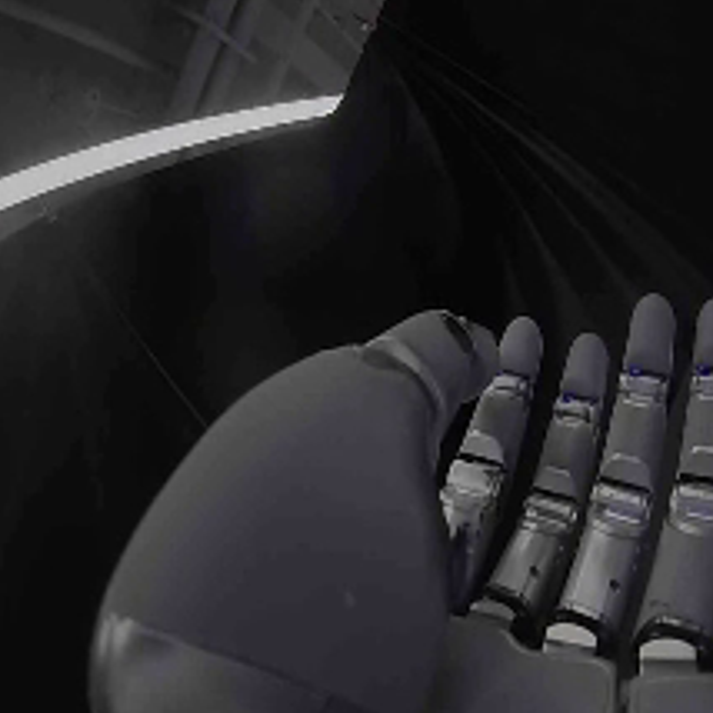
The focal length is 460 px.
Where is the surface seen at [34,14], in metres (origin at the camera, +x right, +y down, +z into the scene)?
(-1.321, -1.097, 1.401)

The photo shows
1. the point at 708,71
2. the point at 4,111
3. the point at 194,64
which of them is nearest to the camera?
the point at 708,71

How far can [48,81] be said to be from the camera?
64.15 inches

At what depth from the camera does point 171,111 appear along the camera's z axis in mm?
2245

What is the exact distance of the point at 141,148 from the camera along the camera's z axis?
1.448 m

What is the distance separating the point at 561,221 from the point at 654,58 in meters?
0.463

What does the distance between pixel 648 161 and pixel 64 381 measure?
129.2 cm

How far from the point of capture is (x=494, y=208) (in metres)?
0.986

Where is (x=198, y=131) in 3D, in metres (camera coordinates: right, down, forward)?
(-0.625, -0.701, 1.659)

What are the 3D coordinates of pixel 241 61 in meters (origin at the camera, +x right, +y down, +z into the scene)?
(-0.678, -1.364, 2.411)

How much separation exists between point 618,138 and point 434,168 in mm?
499

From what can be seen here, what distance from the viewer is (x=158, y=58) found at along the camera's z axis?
78.59 inches

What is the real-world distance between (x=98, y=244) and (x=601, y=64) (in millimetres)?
1223

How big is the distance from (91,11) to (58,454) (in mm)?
1833

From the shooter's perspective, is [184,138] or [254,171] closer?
[254,171]

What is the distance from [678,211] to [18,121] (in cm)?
247.7

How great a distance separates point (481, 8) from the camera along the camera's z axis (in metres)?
1.140

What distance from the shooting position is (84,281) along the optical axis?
688mm

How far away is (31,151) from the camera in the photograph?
5.743 ft

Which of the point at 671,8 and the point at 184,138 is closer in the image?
the point at 671,8

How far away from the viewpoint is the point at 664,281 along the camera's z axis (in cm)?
95.2

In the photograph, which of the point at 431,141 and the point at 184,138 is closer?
the point at 431,141

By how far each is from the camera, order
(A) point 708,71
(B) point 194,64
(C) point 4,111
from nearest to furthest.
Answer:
(A) point 708,71
(C) point 4,111
(B) point 194,64
